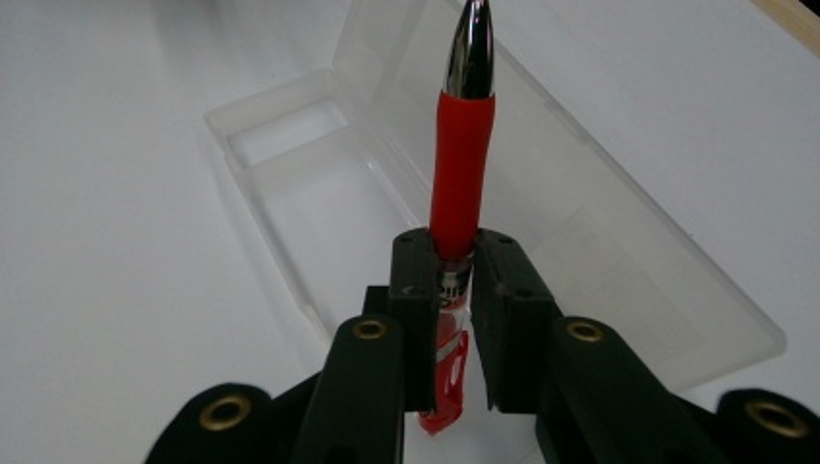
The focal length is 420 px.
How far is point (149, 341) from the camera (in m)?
0.178
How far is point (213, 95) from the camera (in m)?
0.242
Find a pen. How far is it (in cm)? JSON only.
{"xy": [465, 113], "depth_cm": 8.1}
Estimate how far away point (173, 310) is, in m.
0.185
